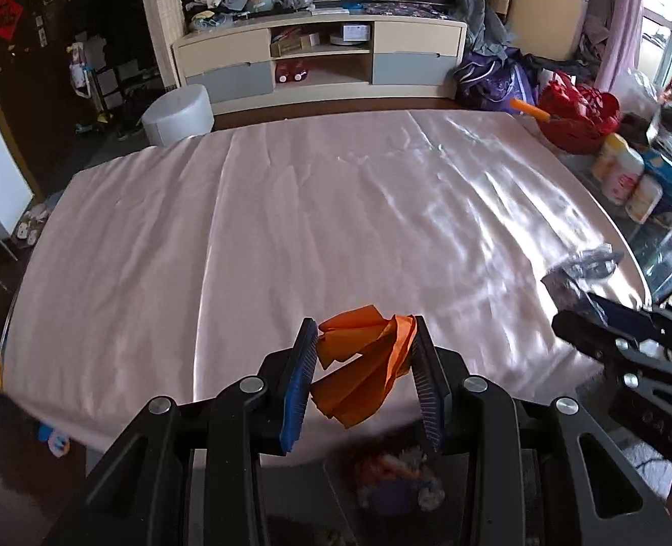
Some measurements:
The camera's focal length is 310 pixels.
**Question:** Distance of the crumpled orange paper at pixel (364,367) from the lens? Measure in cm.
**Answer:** 9.2

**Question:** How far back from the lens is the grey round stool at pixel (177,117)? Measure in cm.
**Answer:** 100.7

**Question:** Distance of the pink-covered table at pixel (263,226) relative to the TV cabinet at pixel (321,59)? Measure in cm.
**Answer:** 149.2

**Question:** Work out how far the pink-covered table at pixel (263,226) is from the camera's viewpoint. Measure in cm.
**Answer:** 39.1

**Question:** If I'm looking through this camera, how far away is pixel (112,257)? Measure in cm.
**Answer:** 37.3

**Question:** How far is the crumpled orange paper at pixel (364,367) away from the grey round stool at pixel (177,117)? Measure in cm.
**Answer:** 128.5

